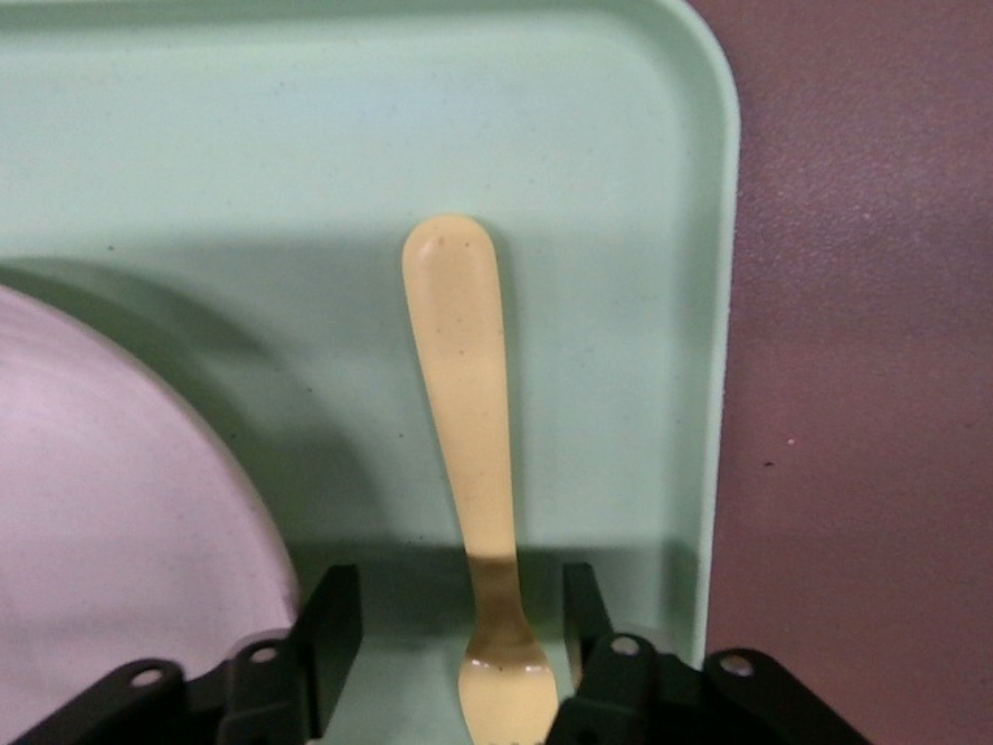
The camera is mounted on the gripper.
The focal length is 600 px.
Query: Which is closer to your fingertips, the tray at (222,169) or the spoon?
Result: spoon
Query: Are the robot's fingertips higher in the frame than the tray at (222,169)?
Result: no
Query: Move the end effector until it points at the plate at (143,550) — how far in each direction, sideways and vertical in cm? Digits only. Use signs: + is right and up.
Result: -8.6, 1.3
